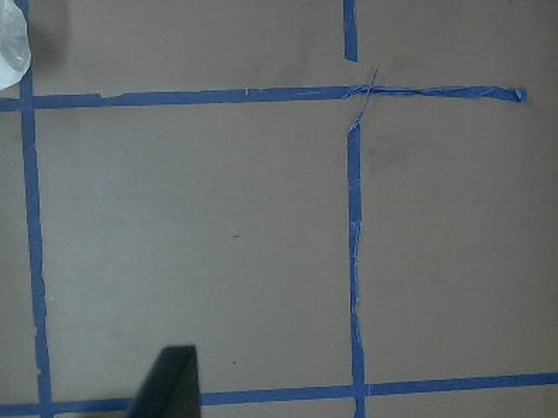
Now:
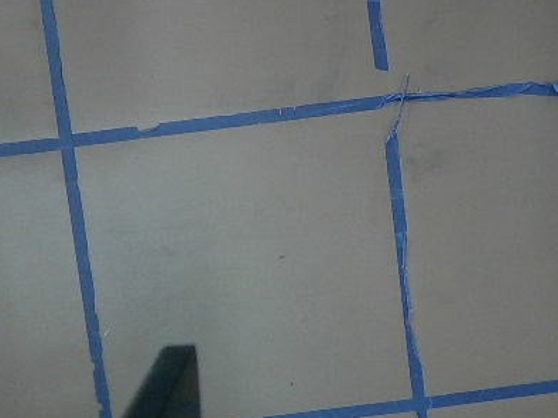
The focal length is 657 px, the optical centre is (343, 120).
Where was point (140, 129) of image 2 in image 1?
[104, 96]
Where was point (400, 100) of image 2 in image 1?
[366, 92]
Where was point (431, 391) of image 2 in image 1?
[371, 379]
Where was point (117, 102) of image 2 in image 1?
[83, 68]
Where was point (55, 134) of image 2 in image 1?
[16, 95]
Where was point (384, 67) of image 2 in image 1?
[354, 58]
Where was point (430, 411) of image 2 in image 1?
[368, 398]
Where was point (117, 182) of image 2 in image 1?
[76, 149]
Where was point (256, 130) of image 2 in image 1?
[221, 109]
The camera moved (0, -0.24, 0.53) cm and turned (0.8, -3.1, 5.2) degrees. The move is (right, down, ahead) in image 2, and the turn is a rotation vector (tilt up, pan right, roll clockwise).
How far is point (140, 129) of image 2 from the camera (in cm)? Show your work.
In image 1: (104, 96)
Lens distortion: small
Without the rotation = (104, 96) rotated by (-0.8, 3.1, -5.2) degrees = (143, 125)
Disparity in y = 125 − 129 = -4 px, too small to triangulate
Depth ≈ 49.7 cm
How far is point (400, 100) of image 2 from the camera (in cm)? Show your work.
In image 1: (366, 92)
Lens distortion: small
Without the rotation = (366, 92) rotated by (-0.8, 3.1, -5.2) degrees = (399, 98)
Disparity in y = 98 − 100 = -2 px, too small to triangulate
Depth ≈ 49.8 cm
